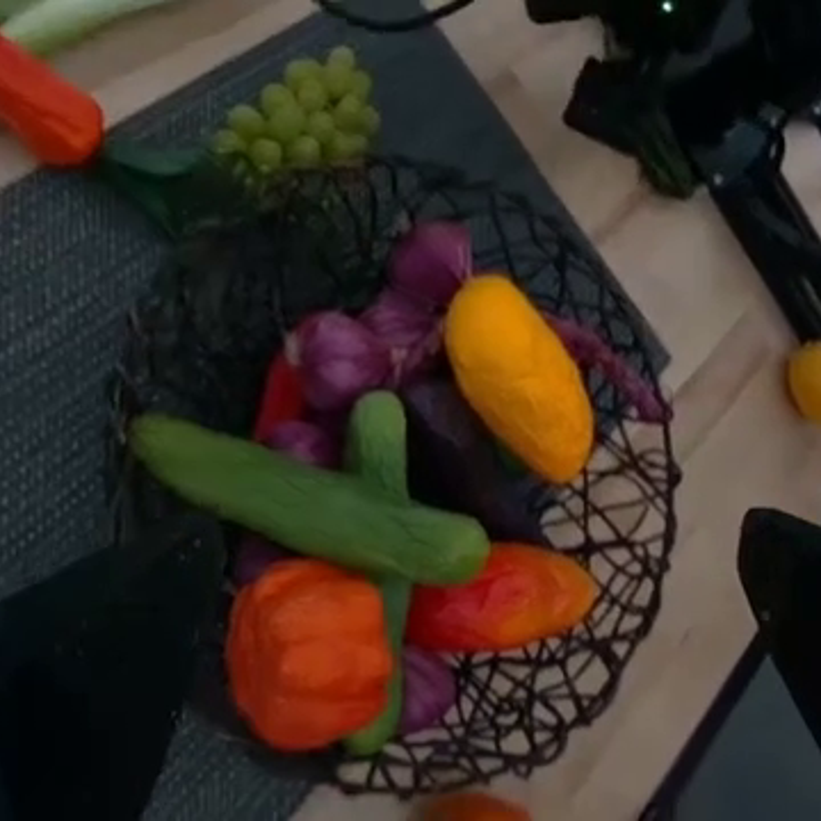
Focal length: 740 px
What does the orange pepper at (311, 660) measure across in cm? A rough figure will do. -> It measures about 7 centimeters.
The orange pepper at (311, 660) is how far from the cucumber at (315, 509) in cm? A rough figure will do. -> Estimated: 6 centimeters.
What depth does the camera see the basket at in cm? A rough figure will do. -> It's roughly 40 centimeters from the lens.
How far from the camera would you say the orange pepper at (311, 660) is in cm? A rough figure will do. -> Roughly 28 centimeters.
